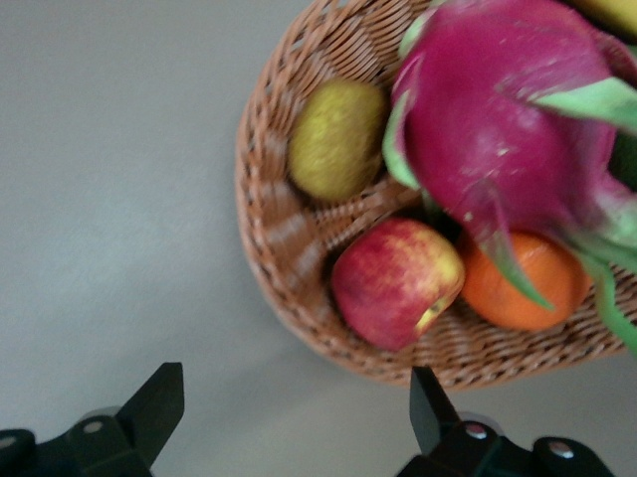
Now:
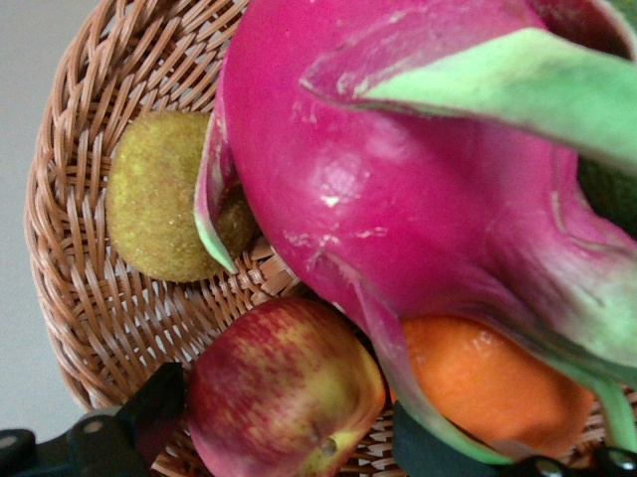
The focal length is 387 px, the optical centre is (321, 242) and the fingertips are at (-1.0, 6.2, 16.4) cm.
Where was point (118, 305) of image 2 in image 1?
[279, 212]
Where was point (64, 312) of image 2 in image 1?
[259, 209]
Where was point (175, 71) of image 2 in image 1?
[341, 55]
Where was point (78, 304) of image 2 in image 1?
[264, 206]
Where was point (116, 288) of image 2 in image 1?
[280, 200]
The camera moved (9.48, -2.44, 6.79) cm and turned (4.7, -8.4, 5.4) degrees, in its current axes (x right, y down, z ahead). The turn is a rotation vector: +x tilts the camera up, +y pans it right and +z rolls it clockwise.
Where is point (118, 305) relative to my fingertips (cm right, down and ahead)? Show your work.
Same point in image 1: (279, 212)
Lens distortion: small
Corrected for the turn = (279, 212) rotated by (-4.7, 8.4, -5.4) degrees = (335, 245)
Parallax in x = 335 − 118 = 217 px
Pixels from centre = 335 − 321 = 14 px
Depth = (focal length × move right − pixels from centre × move ahead) ÷ parallax = (387 × 9.48 − 14 × 6.79) ÷ 217 = (3668.76 − 95.06) ÷ 217 = 3573.7 ÷ 217 = 16.5 cm
Right of the camera = (x − centre x) × depth ÷ focal length = (118 − 321) × 16.5 ÷ 387 = -8.7 cm
Down from the camera = (y − centre y) × depth ÷ focal length = (305 − 242) × 16.5 ÷ 387 = 2.7 cm
From the fingertips = (right, down, depth) − fingertips = (-8.7, 2.7, 16.5) − (-1.0, 6.2, 16.4) = (-7.7, -3.5, 0.1) cm
Between the fingers? no
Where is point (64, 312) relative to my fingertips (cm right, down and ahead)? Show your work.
Same point in image 1: (259, 209)
Lens distortion: small
Corrected for the turn = (259, 209) rotated by (-4.7, 8.4, -5.4) degrees = (315, 244)
Parallax in x = 315 − 64 = 251 px
Pixels from centre = 315 − 321 = -6 px
Depth = (focal length × move right − pixels from centre × move ahead) ÷ parallax = (387 × 9.48 − (-6) × 6.79) ÷ 251 = (3668.76 − (-40.74)) ÷ 251 = 3709.5 ÷ 251 = 14.8 cm
Right of the camera ≈ -10.0 cm
Down from the camera ≈ 2.7 cm
From the fingertips = (right, down, depth) − fingertips = (-10.0, 2.7, 14.8) − (-1.0, 6.2, 16.4) = (-9.0, -3.5, -1.6) cm
Between the fingers? no
